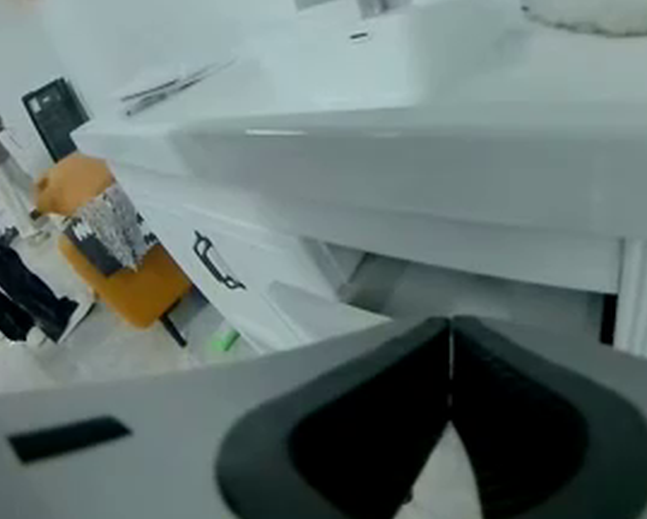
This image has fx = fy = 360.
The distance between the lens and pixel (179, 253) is 0.84 meters.
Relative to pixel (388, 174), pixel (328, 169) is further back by 0.03 meters.
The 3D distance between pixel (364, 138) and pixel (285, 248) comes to 0.27 meters.
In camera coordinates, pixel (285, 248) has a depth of 0.42 meters.
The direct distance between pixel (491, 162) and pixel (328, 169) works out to 0.09 meters.
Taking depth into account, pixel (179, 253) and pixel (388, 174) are 0.77 meters apart.
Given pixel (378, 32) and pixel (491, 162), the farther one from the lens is pixel (378, 32).
